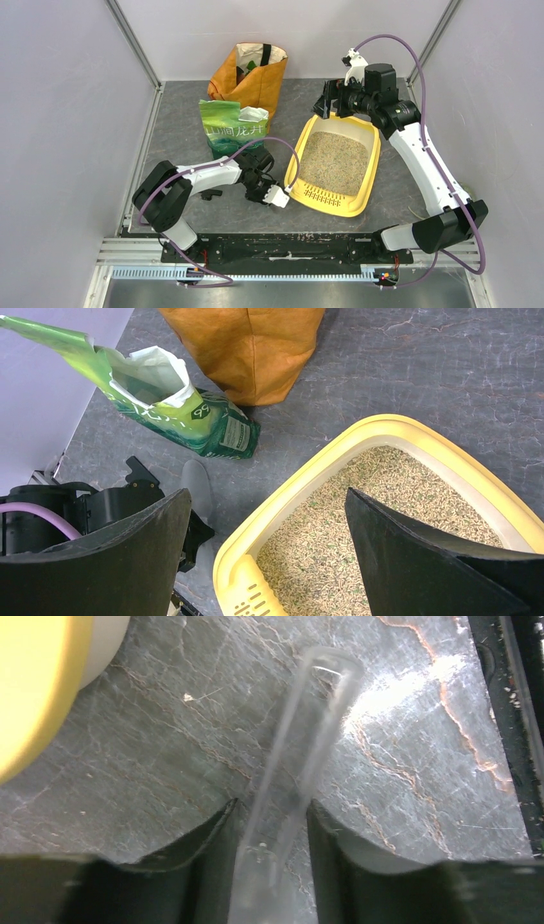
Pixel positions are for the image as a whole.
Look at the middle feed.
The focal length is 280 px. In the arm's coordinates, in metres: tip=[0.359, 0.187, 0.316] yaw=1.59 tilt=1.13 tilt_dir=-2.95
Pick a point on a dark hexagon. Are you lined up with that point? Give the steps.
Dark hexagon: pixel (200, 411)
Going straight down, the gripper lands at: (339, 512)
Error right in the picture ≈ -0.127 m
Error up in the picture ≈ 0.113 m
Picture right, in the arm's axes = (cos(yaw), sin(yaw)) = (cos(1.59), sin(1.59)) = (-0.019, 1.000)
Picture up, in the arm's axes = (-sin(yaw), cos(yaw)) = (-1.000, -0.019)
Move = error right × picture right + error up × picture up = -0.127 × (-0.019, 1.000) + 0.113 × (-1.000, -0.019) = (-0.111, -0.129) m
Goal = tip + move = (0.359, 0.187) + (-0.111, -0.129) = (0.248, 0.058) m
Distance to move = √((-0.111)² + (-0.129)²) = 0.170 m
Lined up (within 0.02 m)? 0.170 ≥ 0.02, so no
